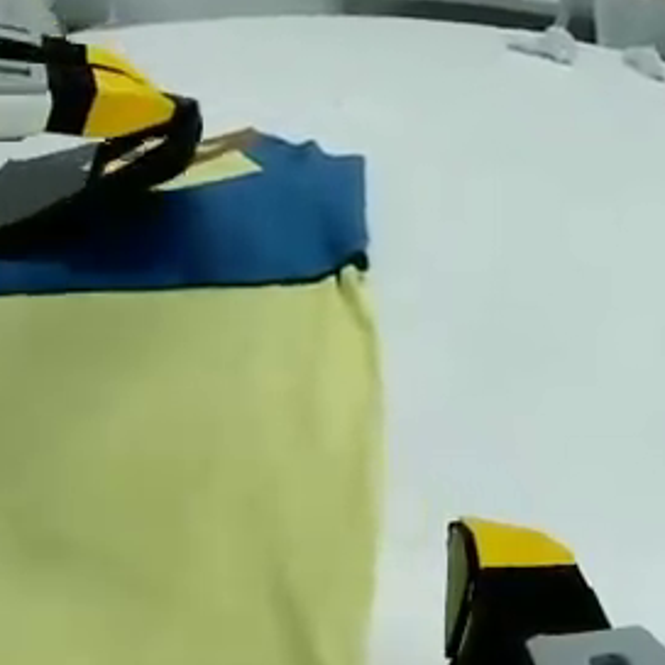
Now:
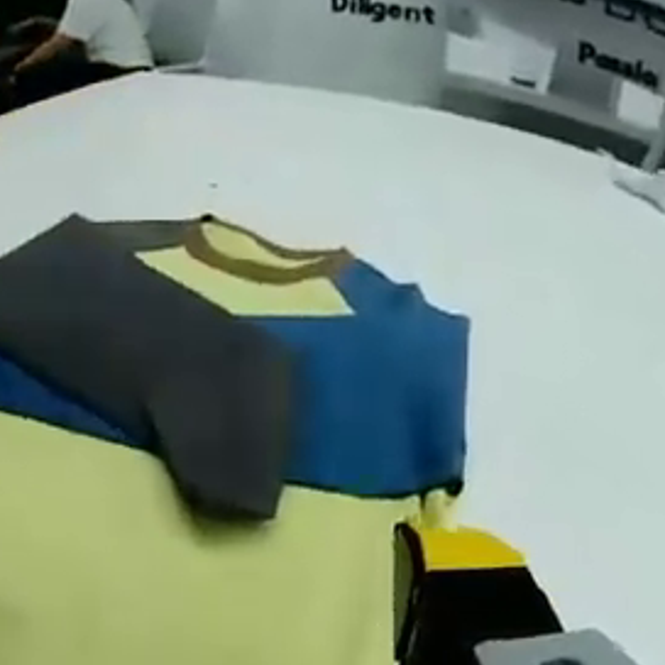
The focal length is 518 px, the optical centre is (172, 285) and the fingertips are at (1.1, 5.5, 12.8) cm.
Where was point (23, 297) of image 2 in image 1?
out of view
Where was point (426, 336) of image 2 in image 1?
[325, 173]
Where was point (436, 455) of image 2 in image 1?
[343, 244]
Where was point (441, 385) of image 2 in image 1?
[341, 201]
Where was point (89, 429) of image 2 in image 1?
[68, 287]
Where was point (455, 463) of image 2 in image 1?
[359, 245]
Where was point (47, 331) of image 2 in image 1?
[16, 233]
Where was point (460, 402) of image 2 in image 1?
[360, 210]
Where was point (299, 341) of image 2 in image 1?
[220, 196]
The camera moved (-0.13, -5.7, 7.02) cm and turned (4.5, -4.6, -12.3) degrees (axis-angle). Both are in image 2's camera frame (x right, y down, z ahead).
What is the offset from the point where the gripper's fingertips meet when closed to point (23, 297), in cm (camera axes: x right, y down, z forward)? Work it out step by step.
Same point in image 1: out of view, so can't triangulate
Depth ≈ 33.9 cm
Right of the camera ≈ -10.1 cm
Down from the camera ≈ 0.8 cm
From the fingertips = (right, down, depth) - fingertips = (-10.1, 0.8, 33.9) - (1.1, 5.5, 12.8) = (-11.2, -4.7, 21.1) cm
Between the fingers? no
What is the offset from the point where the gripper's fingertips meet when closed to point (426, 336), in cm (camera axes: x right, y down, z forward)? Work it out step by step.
Same point in image 1: (325, 173)
Lens distortion: too large to triangulate
Depth ≈ 29.3 cm
Right of the camera ≈ 15.8 cm
Down from the camera ≈ 3.2 cm
From the fingertips = (right, down, depth) - fingertips = (15.8, 3.2, 29.3) - (1.1, 5.5, 12.8) = (14.7, -2.3, 16.5) cm
Between the fingers? no
